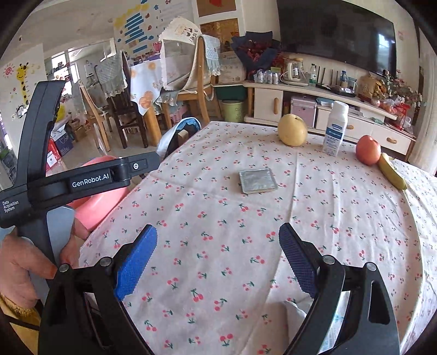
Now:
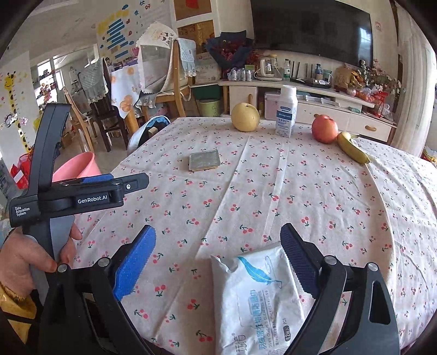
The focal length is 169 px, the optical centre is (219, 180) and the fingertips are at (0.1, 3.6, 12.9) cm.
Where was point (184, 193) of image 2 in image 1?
[242, 222]
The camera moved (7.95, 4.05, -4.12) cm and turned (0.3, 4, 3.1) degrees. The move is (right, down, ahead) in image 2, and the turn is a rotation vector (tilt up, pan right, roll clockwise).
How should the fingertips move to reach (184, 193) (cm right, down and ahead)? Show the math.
Match in image 1: (242, 222)
Lens distortion: small
Corrected for the turn = (242, 222) rotated by (-0.3, -4, -3.1) degrees = (232, 222)
Disparity in x = 232 − 184 = 48 px
Pixels from centre = 232 − 219 = 13 px
Depth = (focal length × move right − pixels from centre × move ahead) ÷ disparity = (169 × 7.95 − 13 × (-4.12)) ÷ 48 = (1343.55 − (-53.56)) ÷ 48 = 1397.11 ÷ 48 = 29.1 cm
Right of the camera = (x − centre x) × depth ÷ focal length = (184 − 219) × 29.1 ÷ 169 = -6.0 cm
Down from the camera = (y − centre y) × depth ÷ focal length = (193 − 180) × 29.1 ÷ 169 = 2.2 cm
From the fingertips = (right, down, depth) − fingertips = (-6.0, 2.2, 29.1) − (0.1, 3.6, 12.9) = (-6.1, -1.4, 16.2) cm
If I closed now, would that point be between the fingertips? no
